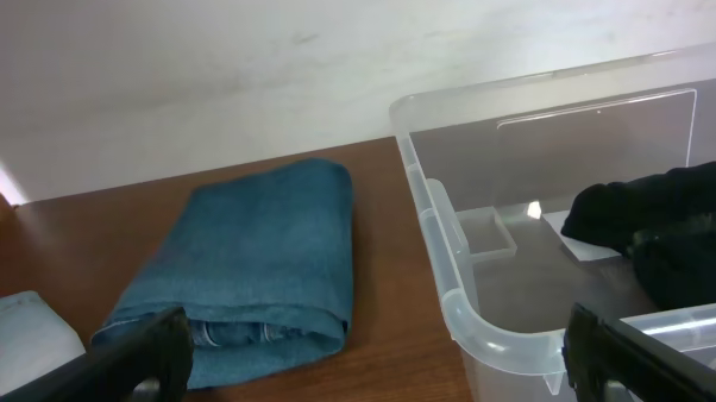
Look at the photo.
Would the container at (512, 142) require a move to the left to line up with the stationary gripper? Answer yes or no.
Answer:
yes
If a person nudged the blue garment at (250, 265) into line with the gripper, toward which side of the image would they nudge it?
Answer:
right
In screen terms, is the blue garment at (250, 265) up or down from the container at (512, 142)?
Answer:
down
